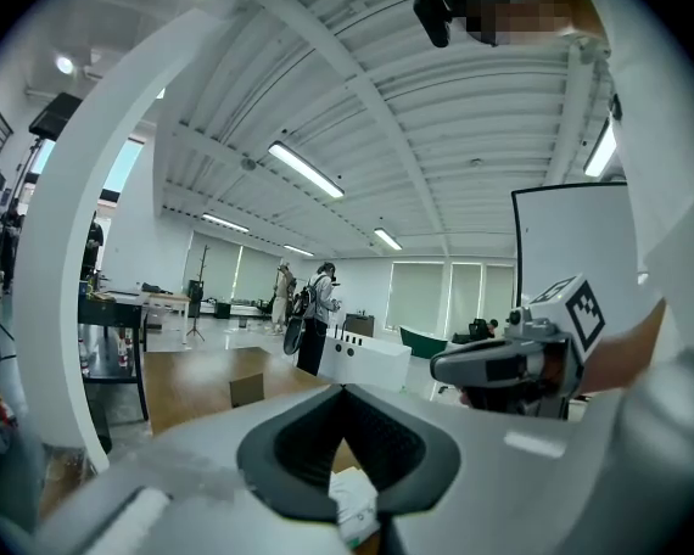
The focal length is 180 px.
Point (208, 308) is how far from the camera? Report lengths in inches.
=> Point (208, 308) sits about 172.5 in away.
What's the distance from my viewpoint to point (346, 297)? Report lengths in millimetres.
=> I'd estimate 5179 mm.
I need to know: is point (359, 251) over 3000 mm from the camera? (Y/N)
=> Y
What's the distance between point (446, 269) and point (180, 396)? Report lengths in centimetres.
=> My estimate is 498.5 cm.
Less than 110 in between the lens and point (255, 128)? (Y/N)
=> Y
